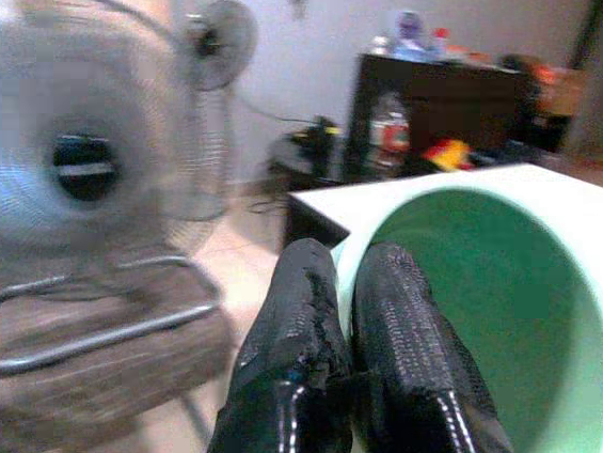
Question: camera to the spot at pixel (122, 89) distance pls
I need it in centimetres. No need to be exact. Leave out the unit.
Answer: 58

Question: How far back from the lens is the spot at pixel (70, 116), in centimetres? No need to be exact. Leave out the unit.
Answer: 57

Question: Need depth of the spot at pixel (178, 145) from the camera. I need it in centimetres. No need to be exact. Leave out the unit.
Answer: 64

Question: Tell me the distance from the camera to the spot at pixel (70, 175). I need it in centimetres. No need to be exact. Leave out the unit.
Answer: 58

